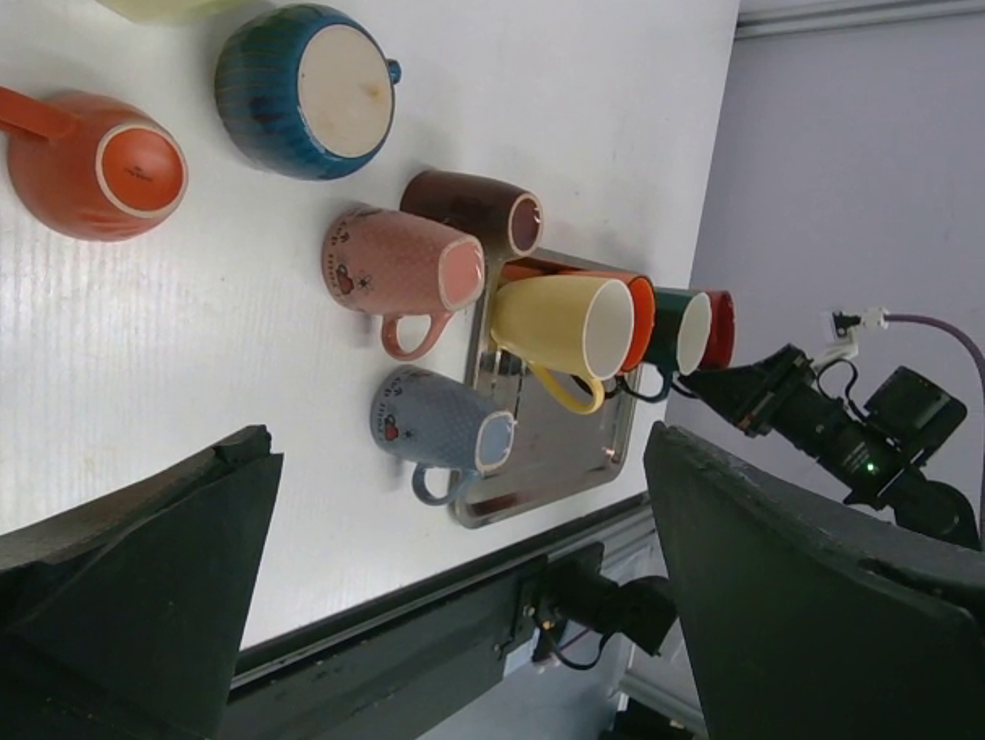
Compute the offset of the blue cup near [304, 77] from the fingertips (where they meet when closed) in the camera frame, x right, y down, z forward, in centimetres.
(-7.6, -15.1, 14.7)
